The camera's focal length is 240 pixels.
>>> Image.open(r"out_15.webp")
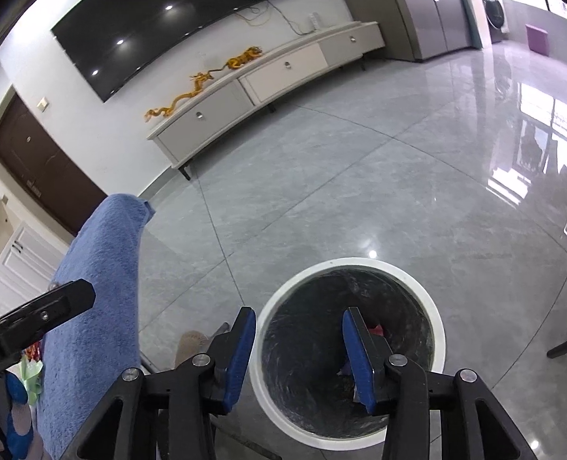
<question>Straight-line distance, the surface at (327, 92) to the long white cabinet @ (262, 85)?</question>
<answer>around 42.0cm</answer>
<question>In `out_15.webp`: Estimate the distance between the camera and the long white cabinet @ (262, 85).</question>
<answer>around 130.5cm</answer>
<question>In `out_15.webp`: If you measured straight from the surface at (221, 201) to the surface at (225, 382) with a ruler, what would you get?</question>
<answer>around 105.6cm</answer>
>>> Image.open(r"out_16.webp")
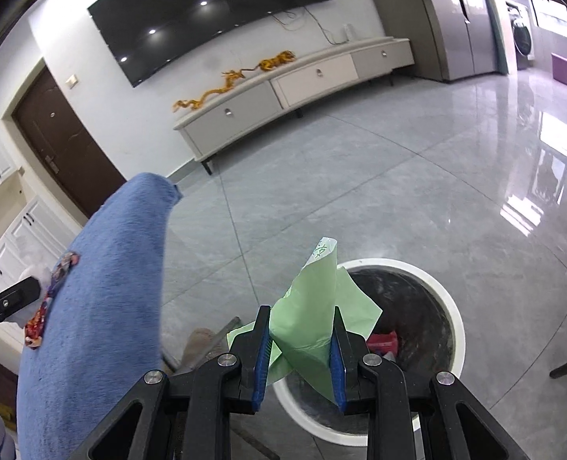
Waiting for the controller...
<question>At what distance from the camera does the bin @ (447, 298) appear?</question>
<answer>around 23.4cm</answer>
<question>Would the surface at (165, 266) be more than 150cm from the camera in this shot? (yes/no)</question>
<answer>no</answer>
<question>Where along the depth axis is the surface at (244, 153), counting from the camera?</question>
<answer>around 148.7cm</answer>
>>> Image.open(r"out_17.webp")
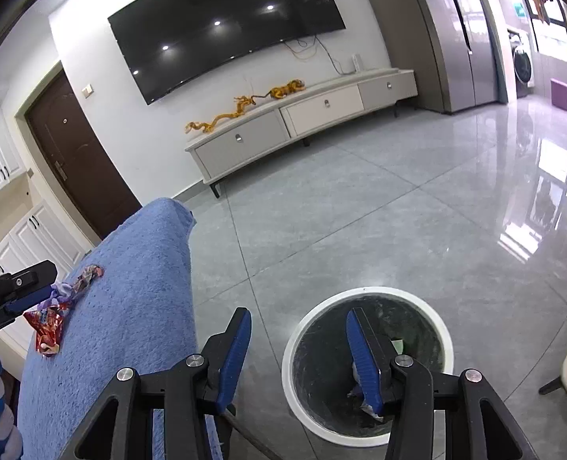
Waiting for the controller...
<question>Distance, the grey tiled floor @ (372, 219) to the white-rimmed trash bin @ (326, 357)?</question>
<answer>around 60.1cm</answer>
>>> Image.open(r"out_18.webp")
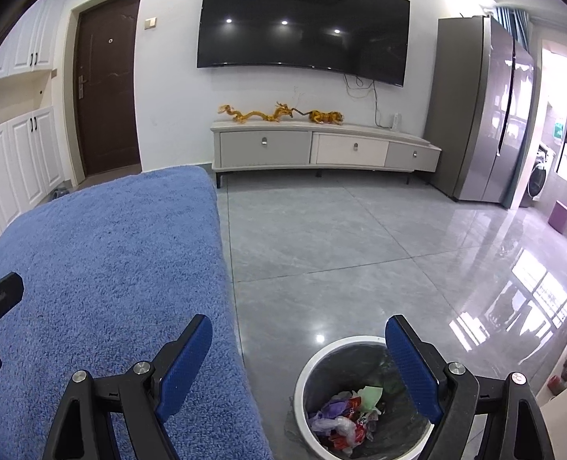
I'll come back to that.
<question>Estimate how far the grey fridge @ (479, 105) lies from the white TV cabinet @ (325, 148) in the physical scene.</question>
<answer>around 127.2cm</answer>
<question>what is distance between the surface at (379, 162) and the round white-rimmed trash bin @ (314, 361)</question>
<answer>around 162.3cm</answer>
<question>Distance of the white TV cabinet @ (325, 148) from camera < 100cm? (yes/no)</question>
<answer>no</answer>
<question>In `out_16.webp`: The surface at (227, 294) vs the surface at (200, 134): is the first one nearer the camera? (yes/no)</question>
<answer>yes</answer>
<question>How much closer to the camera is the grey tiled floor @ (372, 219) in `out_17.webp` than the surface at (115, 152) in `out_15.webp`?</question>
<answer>50.3cm</answer>
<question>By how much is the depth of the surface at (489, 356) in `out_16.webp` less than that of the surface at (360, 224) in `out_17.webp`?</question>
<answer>55.2cm</answer>
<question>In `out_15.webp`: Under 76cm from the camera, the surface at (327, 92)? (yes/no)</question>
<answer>no</answer>
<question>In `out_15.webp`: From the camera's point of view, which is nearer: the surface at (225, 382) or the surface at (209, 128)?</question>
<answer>the surface at (225, 382)</answer>
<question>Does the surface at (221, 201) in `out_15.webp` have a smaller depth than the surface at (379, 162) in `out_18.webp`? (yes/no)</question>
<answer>yes</answer>
